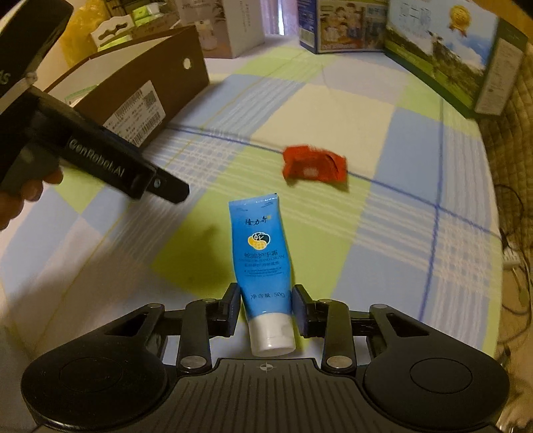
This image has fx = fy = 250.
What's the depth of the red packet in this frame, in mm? 219 millimeters.
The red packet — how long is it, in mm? 60 millimeters.
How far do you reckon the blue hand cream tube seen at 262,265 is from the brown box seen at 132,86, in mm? 259 millimeters.
